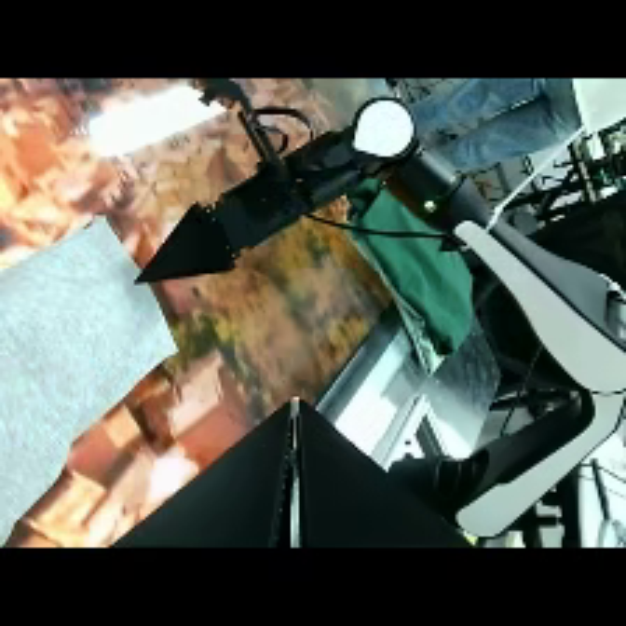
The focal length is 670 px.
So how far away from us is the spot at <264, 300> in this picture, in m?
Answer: 0.760
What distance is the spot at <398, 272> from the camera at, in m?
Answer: 0.973
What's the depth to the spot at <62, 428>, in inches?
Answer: 20.0
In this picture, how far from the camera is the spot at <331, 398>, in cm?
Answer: 83.8
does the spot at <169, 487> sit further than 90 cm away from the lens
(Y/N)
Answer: N.
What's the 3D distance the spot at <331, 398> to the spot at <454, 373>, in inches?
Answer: 14.9
